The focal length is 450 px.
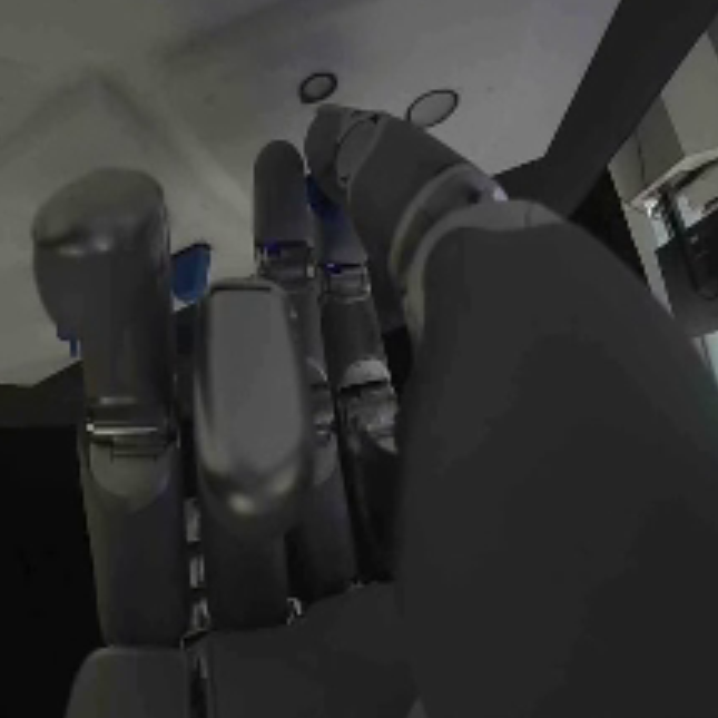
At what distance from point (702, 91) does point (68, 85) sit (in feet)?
5.93

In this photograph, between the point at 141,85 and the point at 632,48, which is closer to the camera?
the point at 141,85

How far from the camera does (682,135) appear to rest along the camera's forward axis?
1.19 m

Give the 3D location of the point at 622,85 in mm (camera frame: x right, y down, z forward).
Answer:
(148, -125, 205)

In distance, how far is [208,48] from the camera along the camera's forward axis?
0.358ft

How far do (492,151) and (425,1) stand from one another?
127 mm

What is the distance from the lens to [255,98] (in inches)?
5.13

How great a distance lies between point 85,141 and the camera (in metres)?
0.12

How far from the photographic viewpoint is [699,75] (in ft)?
3.78

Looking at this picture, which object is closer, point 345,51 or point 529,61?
point 345,51

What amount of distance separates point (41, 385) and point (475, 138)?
36.7cm

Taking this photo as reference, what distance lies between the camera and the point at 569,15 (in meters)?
0.14

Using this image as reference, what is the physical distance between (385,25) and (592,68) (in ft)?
0.43

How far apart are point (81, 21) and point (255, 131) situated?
0.225 ft

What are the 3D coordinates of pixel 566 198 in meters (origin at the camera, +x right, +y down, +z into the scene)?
(0.194, -0.121, 0.379)

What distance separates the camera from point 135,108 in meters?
0.12

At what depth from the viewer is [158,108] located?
0.399ft

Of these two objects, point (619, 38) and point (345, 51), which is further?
point (619, 38)

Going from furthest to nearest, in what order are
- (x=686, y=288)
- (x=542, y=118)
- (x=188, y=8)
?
(x=686, y=288)
(x=542, y=118)
(x=188, y=8)

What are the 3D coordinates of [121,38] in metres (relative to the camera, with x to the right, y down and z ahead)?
(-0.063, -0.063, 0.096)

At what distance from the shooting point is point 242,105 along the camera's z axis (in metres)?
0.13

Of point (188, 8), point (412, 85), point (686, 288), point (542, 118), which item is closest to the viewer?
point (188, 8)

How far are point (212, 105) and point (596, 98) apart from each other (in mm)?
207
